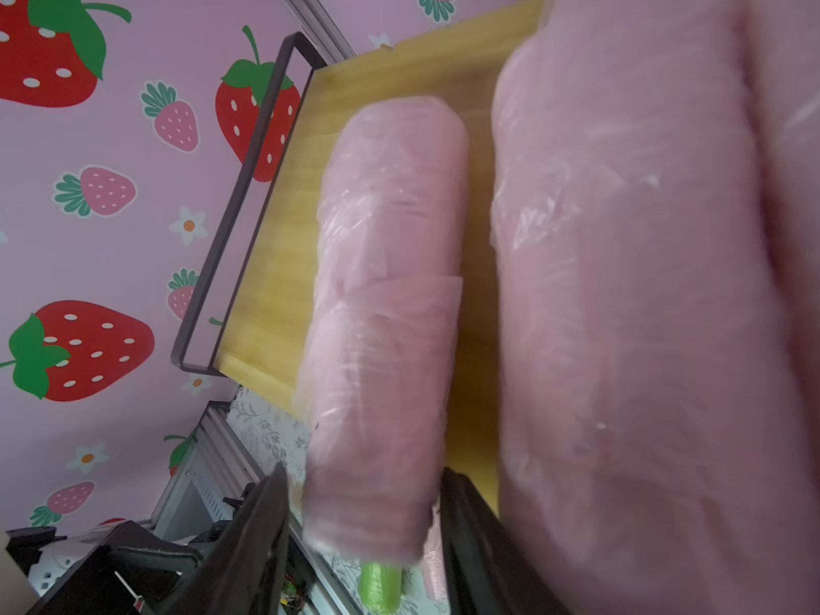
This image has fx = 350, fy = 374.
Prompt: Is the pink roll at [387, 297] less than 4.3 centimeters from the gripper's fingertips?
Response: Nope.

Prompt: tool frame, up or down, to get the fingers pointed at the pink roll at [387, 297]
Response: Up.

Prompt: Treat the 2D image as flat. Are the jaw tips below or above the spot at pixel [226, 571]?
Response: Above.

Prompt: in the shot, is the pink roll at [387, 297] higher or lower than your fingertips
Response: Higher.

